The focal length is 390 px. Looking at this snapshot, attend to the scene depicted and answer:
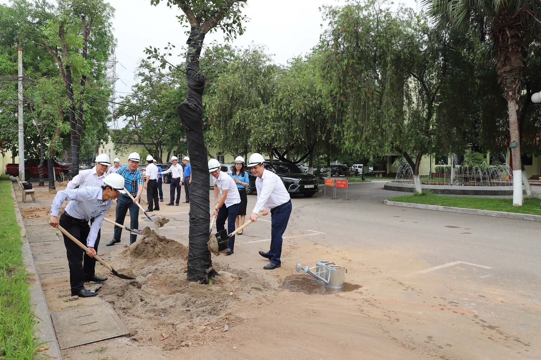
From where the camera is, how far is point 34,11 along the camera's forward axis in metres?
29.4

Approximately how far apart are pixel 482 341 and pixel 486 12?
12066 millimetres

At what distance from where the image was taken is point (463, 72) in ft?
50.3

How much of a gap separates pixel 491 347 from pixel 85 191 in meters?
4.64

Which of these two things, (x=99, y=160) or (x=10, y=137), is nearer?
(x=99, y=160)

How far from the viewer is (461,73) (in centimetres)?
1528

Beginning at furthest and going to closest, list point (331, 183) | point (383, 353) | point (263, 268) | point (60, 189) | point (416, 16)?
point (60, 189) → point (331, 183) → point (416, 16) → point (263, 268) → point (383, 353)

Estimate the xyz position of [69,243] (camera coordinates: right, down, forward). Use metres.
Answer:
(-2.49, 0.79, 4.86)

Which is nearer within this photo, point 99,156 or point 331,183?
point 99,156

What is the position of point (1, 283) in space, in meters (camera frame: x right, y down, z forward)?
(-3.05, 1.17, 4.46)

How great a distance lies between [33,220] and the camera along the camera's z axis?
1118 centimetres

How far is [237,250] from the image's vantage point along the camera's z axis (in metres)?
7.72

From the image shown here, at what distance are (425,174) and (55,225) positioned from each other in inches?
1575

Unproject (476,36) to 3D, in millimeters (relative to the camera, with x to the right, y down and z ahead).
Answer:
(8047, -5583, 15047)

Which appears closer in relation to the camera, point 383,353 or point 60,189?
point 383,353

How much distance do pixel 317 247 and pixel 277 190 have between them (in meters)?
2.01

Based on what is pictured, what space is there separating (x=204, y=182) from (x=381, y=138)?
37.3 ft

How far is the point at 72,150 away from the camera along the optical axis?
15018 millimetres

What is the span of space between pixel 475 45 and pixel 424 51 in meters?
1.92

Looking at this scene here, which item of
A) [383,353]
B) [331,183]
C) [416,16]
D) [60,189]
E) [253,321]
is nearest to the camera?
[383,353]

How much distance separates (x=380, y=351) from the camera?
355cm

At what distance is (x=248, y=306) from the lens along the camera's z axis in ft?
15.3

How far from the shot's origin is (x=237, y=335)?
386 centimetres
